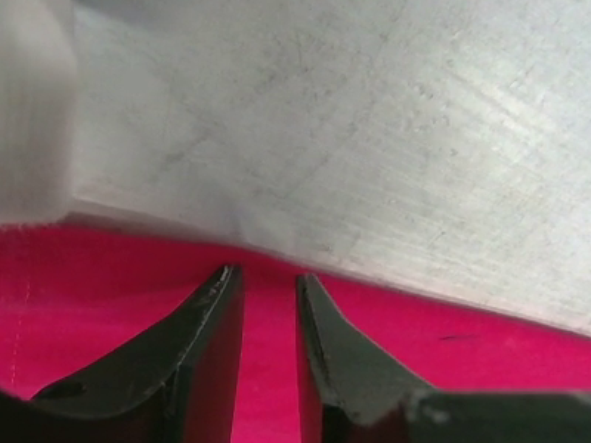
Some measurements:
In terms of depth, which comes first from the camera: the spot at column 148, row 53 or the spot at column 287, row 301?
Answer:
The spot at column 148, row 53
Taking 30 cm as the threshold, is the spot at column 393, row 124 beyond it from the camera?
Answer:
No
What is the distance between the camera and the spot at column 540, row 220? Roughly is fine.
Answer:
16 cm
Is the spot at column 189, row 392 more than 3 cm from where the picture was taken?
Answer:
Yes
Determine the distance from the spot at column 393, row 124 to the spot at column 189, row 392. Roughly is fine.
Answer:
8 cm
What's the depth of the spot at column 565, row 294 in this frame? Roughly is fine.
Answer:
18 cm
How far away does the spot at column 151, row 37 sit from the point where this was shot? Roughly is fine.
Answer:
11 cm
